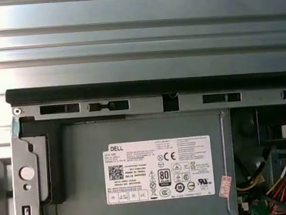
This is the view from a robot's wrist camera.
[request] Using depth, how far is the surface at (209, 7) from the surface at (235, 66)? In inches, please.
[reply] Around 3.2 inches.
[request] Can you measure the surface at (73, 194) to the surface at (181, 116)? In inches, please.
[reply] Roughly 3.7 inches in a straight line.
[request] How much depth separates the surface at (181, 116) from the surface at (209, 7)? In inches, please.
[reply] The surface at (209, 7) is farther by 7.2 inches.
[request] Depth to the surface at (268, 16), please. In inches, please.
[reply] That's 16.1 inches.
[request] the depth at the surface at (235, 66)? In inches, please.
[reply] Estimated at 15.7 inches.
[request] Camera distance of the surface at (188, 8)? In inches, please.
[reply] 15.8 inches or so.
